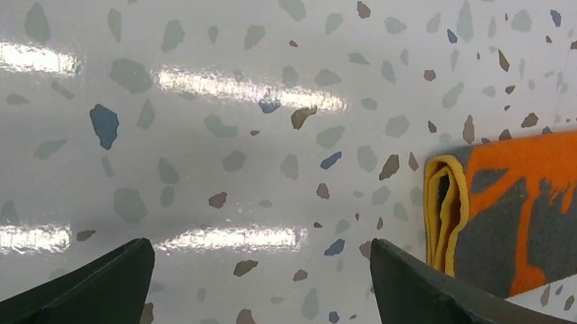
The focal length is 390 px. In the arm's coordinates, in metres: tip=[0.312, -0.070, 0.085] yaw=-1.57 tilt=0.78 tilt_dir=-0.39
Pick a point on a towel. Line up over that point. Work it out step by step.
Towel: at (507, 212)
Going straight down, the gripper lands at: (218, 209)
Gap right in the image ≈ 0.215 m
Gap up in the image ≈ -0.015 m
Image right, in the arm's axes = (cos(yaw), sin(yaw)) = (cos(-1.57), sin(-1.57)) = (0.001, -1.000)
Image up, in the arm's axes = (-sin(yaw), cos(yaw)) = (1.000, 0.001)
Move = gap right · image right + gap up · image up = 0.215 · (0.001, -1.000) + (-0.015) · (1.000, 0.001) = (-0.015, -0.215) m
Target = tip + move = (0.312, -0.070) + (-0.015, -0.215) = (0.297, -0.285) m
Length of the move = √((-0.015)² + (-0.215)²) = 0.216 m
Lined up to begin with (within 0.02 m)? 0.216 ≥ 0.02, so no
